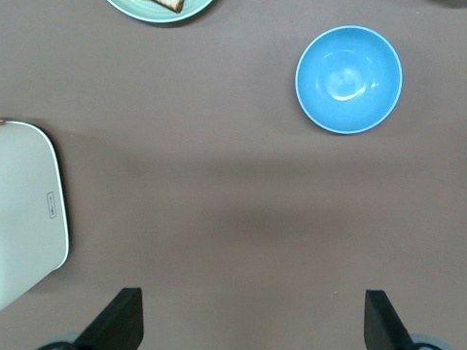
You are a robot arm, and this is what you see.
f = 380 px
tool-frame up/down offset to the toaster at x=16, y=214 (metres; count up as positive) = -0.033
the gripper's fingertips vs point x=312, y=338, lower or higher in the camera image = higher
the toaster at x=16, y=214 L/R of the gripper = left
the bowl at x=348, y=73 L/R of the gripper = right
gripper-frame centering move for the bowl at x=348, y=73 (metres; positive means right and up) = 0.103, 0.143
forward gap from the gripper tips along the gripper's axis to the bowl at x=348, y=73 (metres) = 0.359
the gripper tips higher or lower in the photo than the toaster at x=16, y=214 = lower
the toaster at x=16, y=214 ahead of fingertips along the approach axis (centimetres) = 28.4
